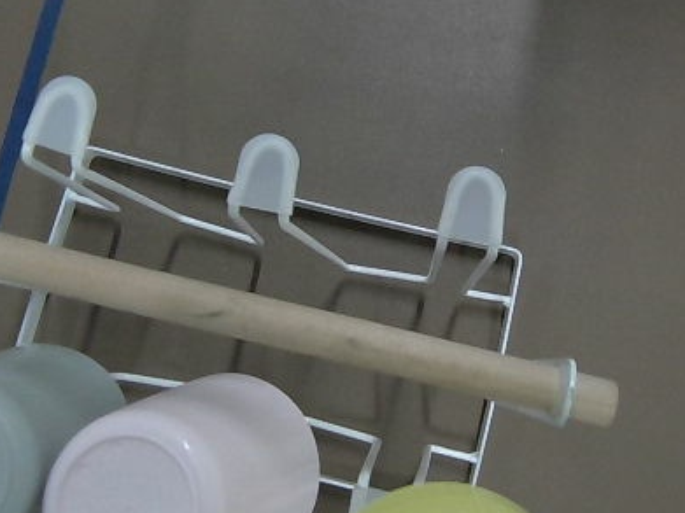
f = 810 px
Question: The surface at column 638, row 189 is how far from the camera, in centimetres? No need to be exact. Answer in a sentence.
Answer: Along the camera's viewing axis, the surface at column 638, row 189 is 41 cm out.

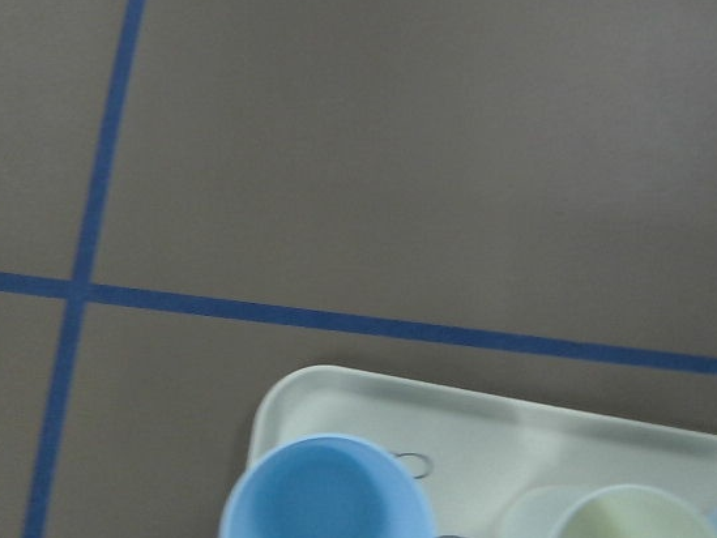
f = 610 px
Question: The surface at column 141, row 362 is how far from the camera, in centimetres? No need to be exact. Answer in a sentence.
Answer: Along the camera's viewing axis, the surface at column 141, row 362 is 31 cm out.

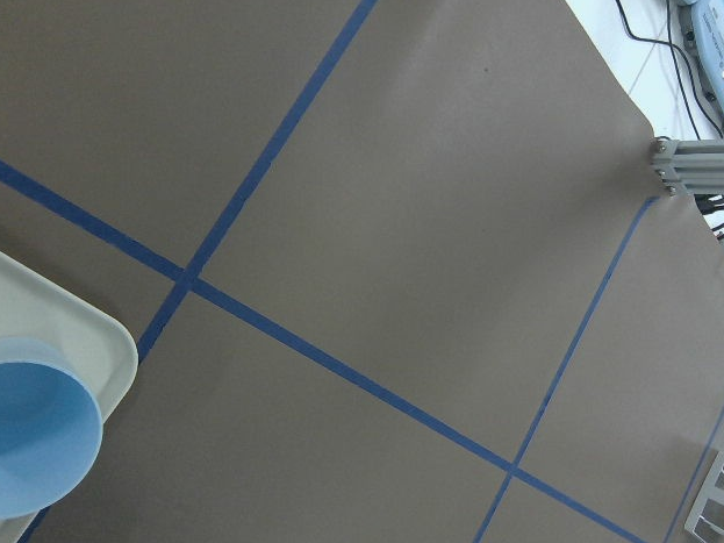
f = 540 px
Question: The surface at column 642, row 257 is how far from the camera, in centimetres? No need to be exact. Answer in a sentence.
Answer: Along the camera's viewing axis, the surface at column 642, row 257 is 64 cm out.

